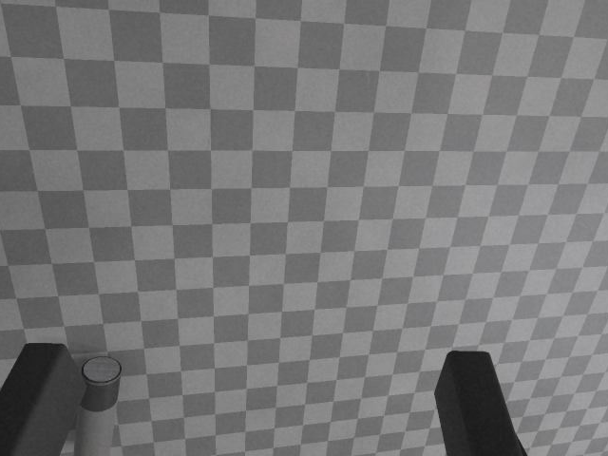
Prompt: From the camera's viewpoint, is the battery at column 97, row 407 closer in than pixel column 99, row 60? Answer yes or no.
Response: no

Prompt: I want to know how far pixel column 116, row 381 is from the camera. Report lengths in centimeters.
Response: Its depth is about 18.4 cm.

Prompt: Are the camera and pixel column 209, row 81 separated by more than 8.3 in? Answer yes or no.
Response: no

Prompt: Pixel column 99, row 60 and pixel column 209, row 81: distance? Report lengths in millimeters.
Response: 32 mm or so.

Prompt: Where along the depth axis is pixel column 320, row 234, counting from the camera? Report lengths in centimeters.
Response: Depth: 18.5 cm.

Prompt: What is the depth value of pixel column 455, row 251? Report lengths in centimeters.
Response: That's 20.2 cm.

